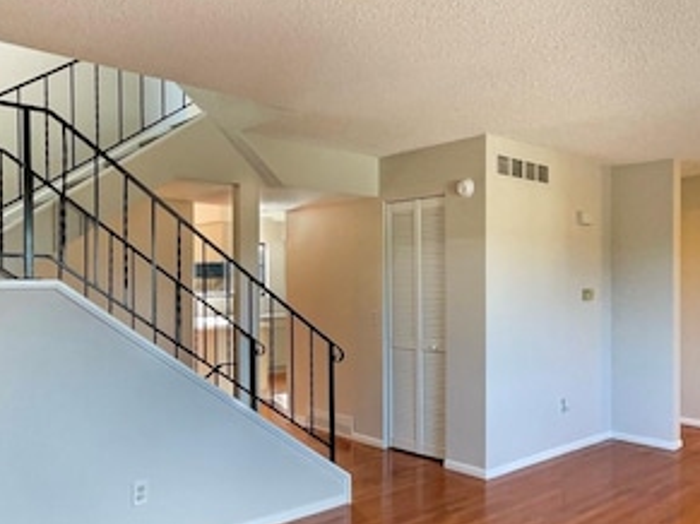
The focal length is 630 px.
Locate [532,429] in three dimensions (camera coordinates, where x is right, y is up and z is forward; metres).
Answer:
(1.46, -1.34, 4.82)

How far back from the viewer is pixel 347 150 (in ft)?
17.6

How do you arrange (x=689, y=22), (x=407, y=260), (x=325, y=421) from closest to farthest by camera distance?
(x=689, y=22) < (x=407, y=260) < (x=325, y=421)

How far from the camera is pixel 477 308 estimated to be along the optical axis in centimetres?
462

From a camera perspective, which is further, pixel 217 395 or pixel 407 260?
pixel 407 260

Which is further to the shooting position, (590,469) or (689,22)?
(590,469)

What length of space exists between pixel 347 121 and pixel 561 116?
4.63 feet

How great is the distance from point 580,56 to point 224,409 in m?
2.70

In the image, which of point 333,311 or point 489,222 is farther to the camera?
point 333,311

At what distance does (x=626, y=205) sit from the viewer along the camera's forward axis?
5.35 meters

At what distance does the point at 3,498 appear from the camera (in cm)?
326

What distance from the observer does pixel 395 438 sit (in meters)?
5.58

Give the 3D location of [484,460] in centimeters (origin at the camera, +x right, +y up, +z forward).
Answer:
(101, -147, 455)

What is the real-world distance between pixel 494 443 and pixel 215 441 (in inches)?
77.2

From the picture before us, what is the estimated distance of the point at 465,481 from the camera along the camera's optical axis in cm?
451

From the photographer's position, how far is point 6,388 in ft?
10.7

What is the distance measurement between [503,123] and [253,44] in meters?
1.85

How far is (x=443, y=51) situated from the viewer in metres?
2.93

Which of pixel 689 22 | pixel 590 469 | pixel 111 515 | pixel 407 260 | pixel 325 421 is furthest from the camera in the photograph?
pixel 325 421

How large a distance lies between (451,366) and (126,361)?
2.31 meters

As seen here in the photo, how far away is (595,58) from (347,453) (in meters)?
3.94

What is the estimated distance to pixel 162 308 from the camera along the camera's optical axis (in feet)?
21.6

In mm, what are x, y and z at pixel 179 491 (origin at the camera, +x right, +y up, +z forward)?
(-843, -1227, 3690)
